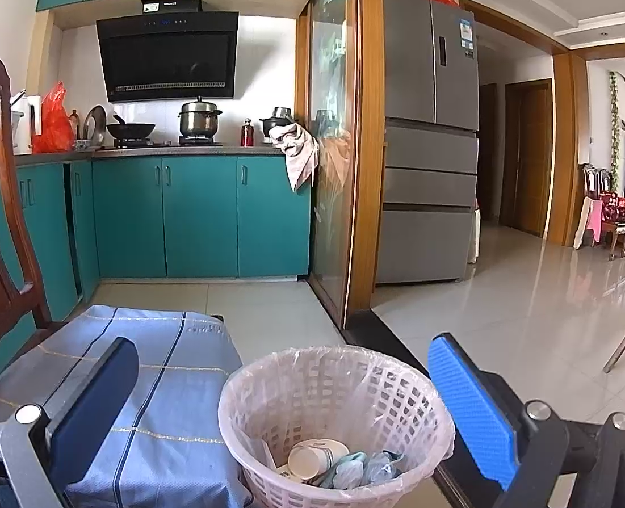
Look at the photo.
1. depth of the spot at (473, 61)
The z-distance from the camera to the spot at (473, 61) is 1.80m.
2. Locate the basket and estimate the distance from the camera (m).
(336, 445), 0.48m
3. What's the range from the camera to the spot at (198, 153)?
By my estimate, the spot at (198, 153) is 1.75m from the camera.
